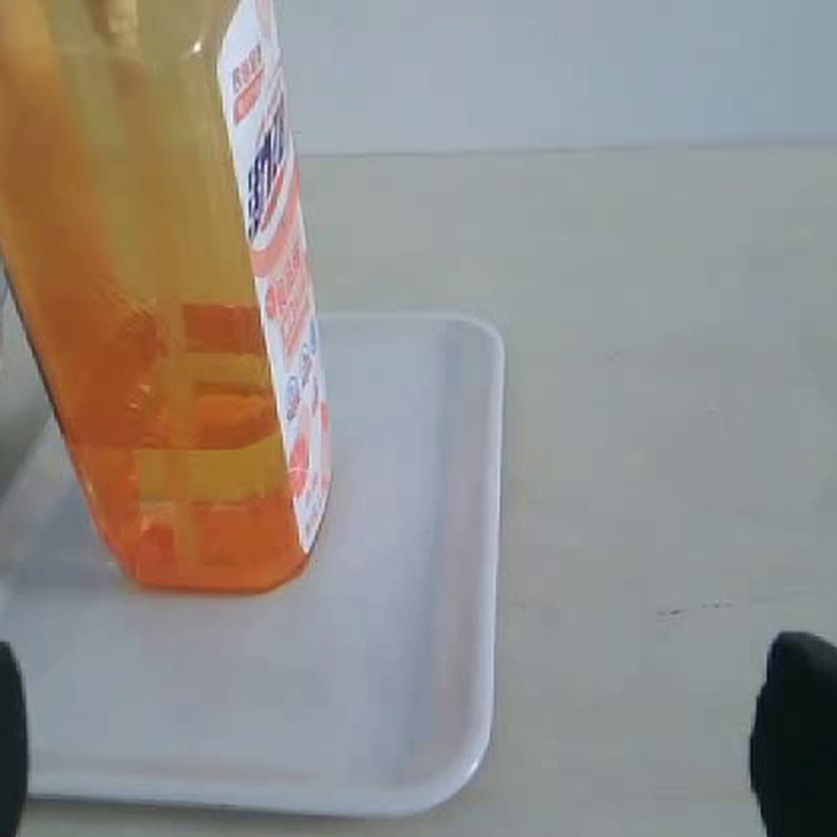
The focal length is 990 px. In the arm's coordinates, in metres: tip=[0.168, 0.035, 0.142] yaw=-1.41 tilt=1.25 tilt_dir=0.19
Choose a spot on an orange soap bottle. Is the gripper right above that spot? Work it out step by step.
Orange soap bottle: pixel (157, 342)
Going straight down, the gripper lands: below the picture
Offset right in the picture ≈ -0.074 m
Offset up in the picture ≈ 0.175 m
Picture right, in the arm's axes = (cos(yaw), sin(yaw)) = (cos(-1.41), sin(-1.41)) = (0.160, -0.987)
Picture up, in the arm's axes = (-sin(yaw), cos(yaw)) = (0.987, 0.160)
Move = offset right · picture right + offset up · picture up = -0.074 · (0.160, -0.987) + 0.175 · (0.987, 0.160) = (0.161, 0.101) m
New position = tip + move = (0.168, 0.035) + (0.161, 0.101) = (0.329, 0.136) m
Length of the move = √(0.161² + 0.101²) = 0.190 m
Lined up (within 0.02 m)? 0.190 ≥ 0.02, so no
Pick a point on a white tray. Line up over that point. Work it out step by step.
White tray: pixel (398, 603)
Going straight down, the gripper lands: below the picture
Offset right in the picture ≈ -0.009 m
Offset up in the picture ≈ 0.165 m
Picture right, in the arm's axes = (cos(yaw), sin(yaw)) = (cos(-1.41), sin(-1.41)) = (0.160, -0.987)
Picture up, in the arm's axes = (-sin(yaw), cos(yaw)) = (0.987, 0.160)
Move = offset right · picture right + offset up · picture up = -0.009 · (0.160, -0.987) + 0.165 · (0.987, 0.160) = (0.161, 0.035) m
New position = tip + move = (0.168, 0.035) + (0.161, 0.035) = (0.329, 0.070) m
Length of the move = √(0.161² + 0.035²) = 0.165 m
Already lined up (within 0.02 m)? 0.165 ≥ 0.02, so no
